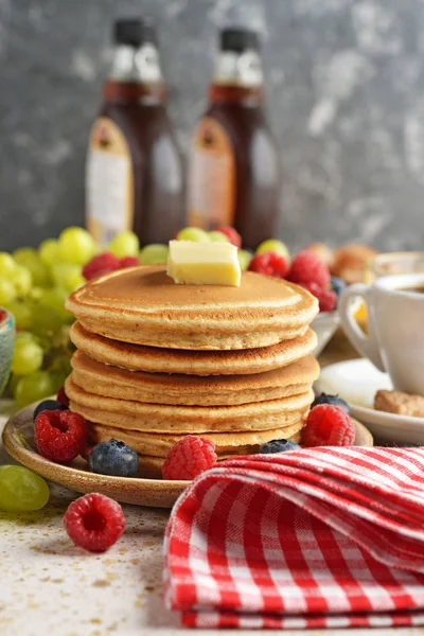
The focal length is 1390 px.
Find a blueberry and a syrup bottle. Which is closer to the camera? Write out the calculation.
Blueberry: at (113, 459), depth ≈ 53.9 cm
Syrup bottle: at (135, 147), depth ≈ 95.6 cm
Depths: 53.9 < 95.6
Answer: blueberry
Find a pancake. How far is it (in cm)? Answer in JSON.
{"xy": [193, 310], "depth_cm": 54.9}
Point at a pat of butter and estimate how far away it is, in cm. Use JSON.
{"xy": [204, 263], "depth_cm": 57.8}
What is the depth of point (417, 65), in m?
1.125
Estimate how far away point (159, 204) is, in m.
0.971
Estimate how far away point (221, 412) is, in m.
0.550
